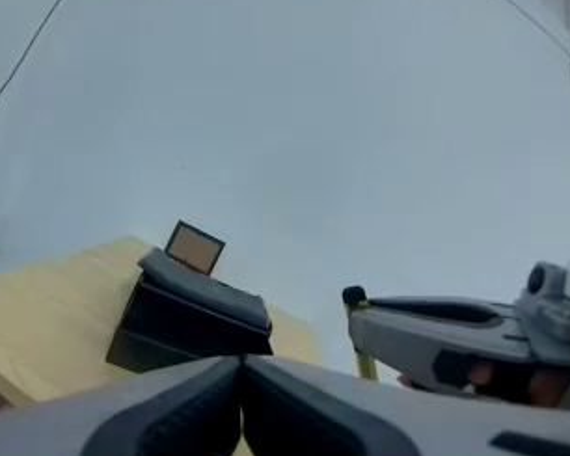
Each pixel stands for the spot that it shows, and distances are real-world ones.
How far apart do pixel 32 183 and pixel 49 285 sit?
2.006 ft

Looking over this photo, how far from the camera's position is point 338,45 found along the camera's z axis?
764 millimetres

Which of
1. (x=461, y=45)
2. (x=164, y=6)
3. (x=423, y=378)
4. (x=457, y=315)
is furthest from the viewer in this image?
(x=461, y=45)

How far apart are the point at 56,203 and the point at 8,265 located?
0.328 metres

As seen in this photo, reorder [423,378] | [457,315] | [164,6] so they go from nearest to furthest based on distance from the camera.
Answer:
1. [423,378]
2. [457,315]
3. [164,6]

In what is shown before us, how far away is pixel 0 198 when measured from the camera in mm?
667

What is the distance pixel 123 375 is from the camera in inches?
11.43

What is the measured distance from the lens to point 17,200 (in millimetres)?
684

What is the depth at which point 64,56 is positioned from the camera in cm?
65.0

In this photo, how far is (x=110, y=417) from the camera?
57 millimetres

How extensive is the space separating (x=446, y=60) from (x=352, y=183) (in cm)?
54.7

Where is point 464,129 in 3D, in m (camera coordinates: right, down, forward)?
(0.598, -0.312, 0.839)

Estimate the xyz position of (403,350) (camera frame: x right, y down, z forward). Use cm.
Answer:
(6.6, 6.8, 14.8)

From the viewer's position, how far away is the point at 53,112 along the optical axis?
26.38 inches

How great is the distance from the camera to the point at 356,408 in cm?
7.0

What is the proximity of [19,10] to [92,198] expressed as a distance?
0.633 m

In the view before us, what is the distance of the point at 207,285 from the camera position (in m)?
0.501

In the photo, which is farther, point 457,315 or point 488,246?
point 488,246

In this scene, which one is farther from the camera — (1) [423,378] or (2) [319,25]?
(2) [319,25]

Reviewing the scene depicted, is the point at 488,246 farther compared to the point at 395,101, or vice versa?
the point at 488,246

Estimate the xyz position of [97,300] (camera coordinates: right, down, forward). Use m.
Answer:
(-0.303, 0.125, 0.392)

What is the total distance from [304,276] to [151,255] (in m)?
0.486

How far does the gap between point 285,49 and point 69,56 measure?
0.707 metres
